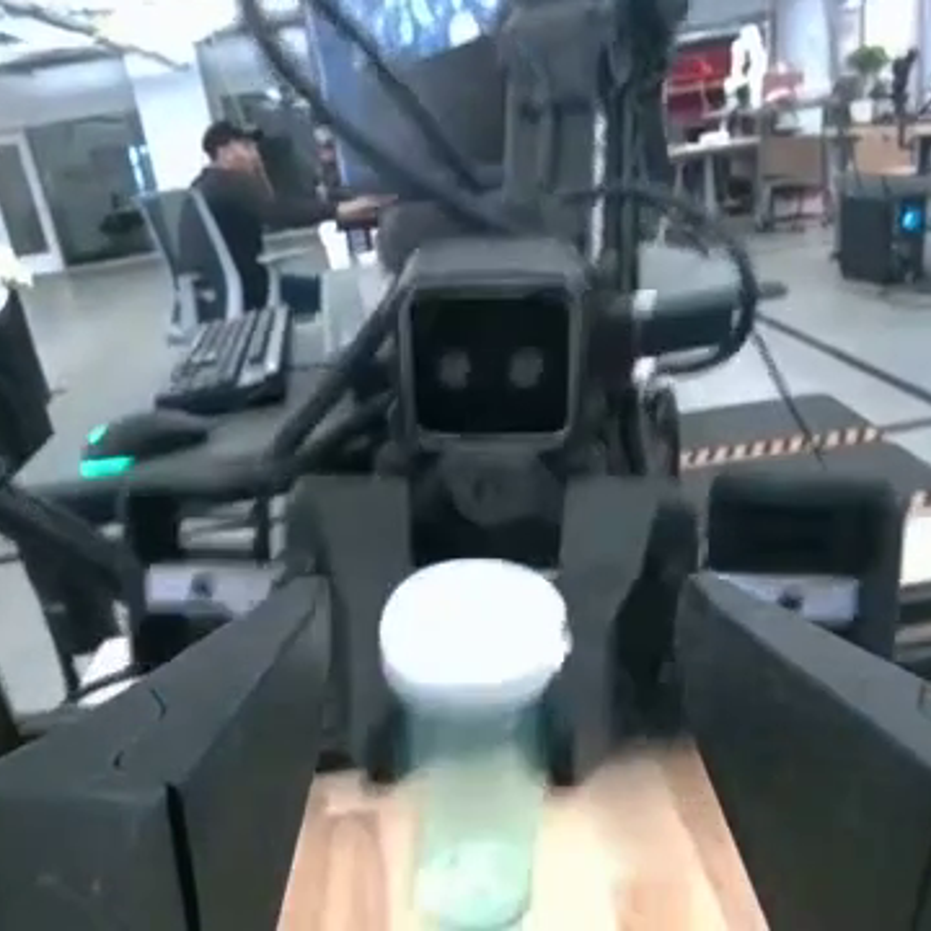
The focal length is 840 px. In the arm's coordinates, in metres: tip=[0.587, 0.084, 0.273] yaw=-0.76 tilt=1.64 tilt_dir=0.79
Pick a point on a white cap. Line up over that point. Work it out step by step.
White cap: at (474, 624)
Spot straight below the gripper: (520, 673)
Error right in the image ≈ -0.005 m
Error up in the image ≈ 0.009 m
Image right, in the arm's axes = (cos(yaw), sin(yaw)) = (cos(-0.76), sin(-0.76)) = (0.725, -0.689)
Image up, in the arm's axes = (-sin(yaw), cos(yaw)) = (0.689, 0.725)
Move = error right × image right + error up × image up = -0.005 × (0.725, -0.689) + 0.009 × (0.689, 0.725) = (0.003, 0.010) m
Goal = tip + move = (0.587, 0.084) + (0.003, 0.010) = (0.590, 0.094) m
Length of the move = √(0.003² + 0.010²) = 0.010 m
Already lined up (within 0.02 m)? 0.010 < 0.02, so yes
